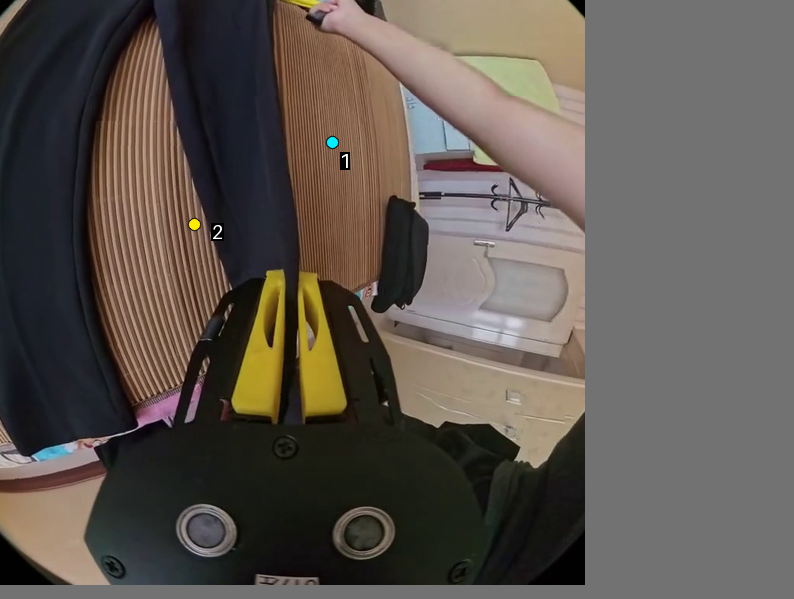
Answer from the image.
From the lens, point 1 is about 31cm away.
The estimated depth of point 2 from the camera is 20cm.
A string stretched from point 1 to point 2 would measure 27cm.
